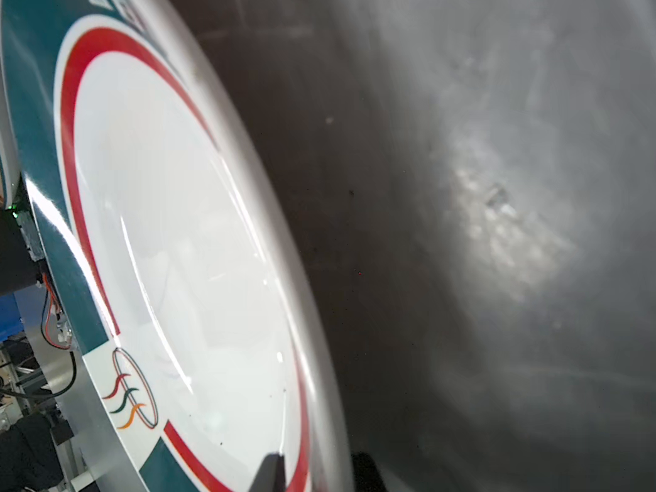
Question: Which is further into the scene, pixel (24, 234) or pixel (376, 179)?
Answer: pixel (24, 234)

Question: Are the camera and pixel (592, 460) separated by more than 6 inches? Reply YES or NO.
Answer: NO

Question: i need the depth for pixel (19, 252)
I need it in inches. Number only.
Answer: 11.9

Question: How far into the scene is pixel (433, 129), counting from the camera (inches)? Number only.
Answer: 2.6

